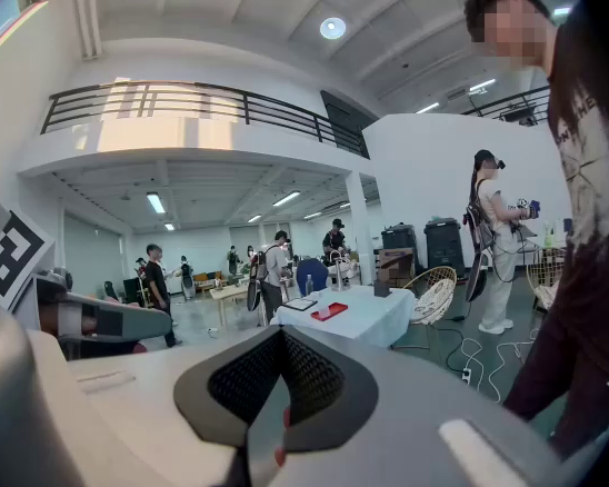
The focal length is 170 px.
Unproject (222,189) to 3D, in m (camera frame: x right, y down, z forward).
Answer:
(-1.839, -1.242, 3.453)

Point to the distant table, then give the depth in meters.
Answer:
(360, 311), 0.828 meters

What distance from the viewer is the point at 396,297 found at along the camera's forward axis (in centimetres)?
90.7

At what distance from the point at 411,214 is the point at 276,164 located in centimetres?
279.7

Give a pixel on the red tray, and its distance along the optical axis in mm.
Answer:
(332, 310), 890 mm

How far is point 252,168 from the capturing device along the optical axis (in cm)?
288.2

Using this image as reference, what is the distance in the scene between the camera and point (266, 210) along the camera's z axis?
5.034 metres

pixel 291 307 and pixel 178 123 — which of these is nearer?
pixel 291 307

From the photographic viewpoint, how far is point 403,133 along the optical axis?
2.916 meters

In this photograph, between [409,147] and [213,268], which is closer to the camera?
[409,147]

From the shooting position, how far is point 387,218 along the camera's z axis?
3588 millimetres

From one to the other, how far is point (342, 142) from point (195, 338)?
4944 mm

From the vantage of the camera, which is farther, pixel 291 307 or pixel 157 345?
pixel 157 345

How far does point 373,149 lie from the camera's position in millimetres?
3556

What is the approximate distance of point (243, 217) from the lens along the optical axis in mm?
5106

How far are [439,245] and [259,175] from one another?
3491 mm

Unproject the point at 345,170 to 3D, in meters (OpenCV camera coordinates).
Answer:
(0.814, -1.424, 3.144)

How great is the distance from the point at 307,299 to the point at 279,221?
15.173 feet

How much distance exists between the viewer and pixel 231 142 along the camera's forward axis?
179.7 centimetres
